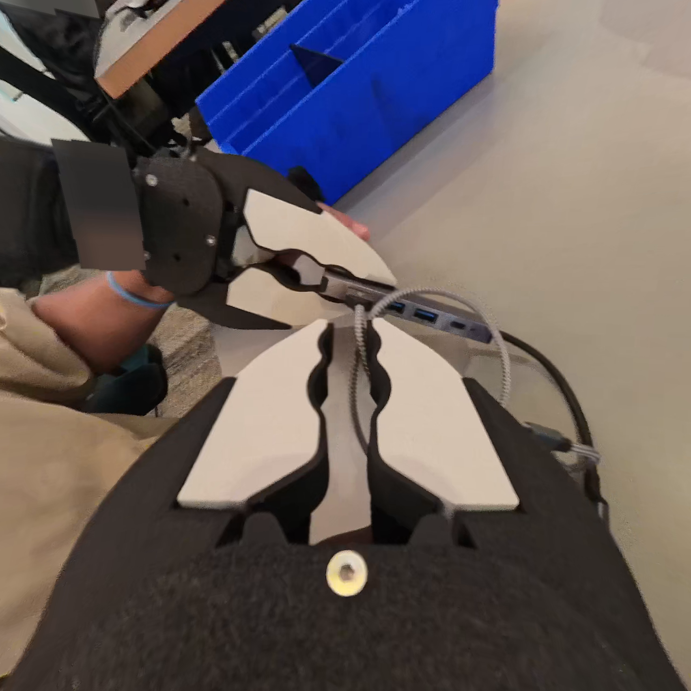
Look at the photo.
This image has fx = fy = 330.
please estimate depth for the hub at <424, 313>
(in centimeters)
17.8
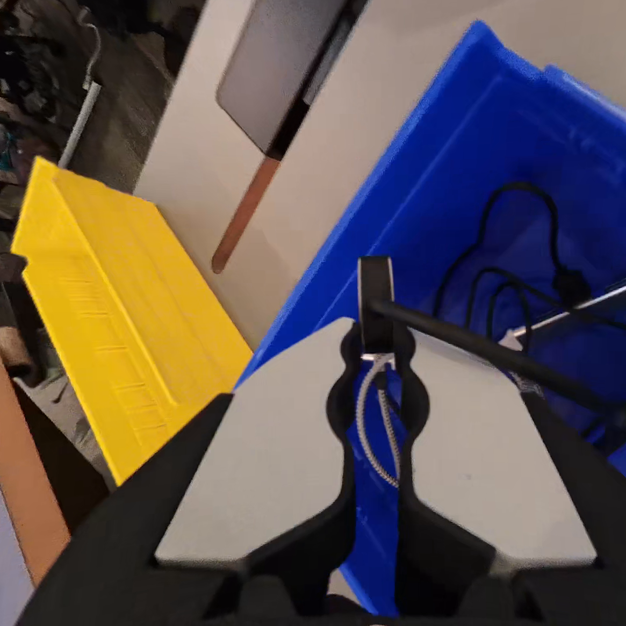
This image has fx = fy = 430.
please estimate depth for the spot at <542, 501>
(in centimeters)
6.3
